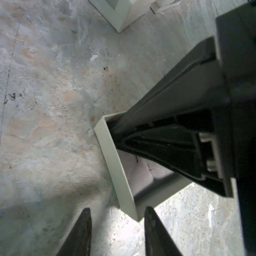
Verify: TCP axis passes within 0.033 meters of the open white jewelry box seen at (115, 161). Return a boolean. True
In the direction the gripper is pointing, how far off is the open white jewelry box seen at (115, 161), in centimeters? 2.8 centimeters.
